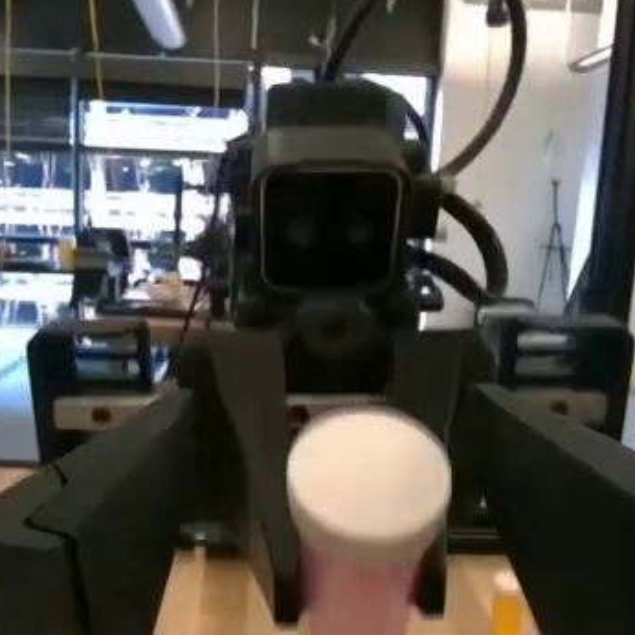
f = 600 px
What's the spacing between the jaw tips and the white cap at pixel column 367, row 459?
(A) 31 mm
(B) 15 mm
(B)
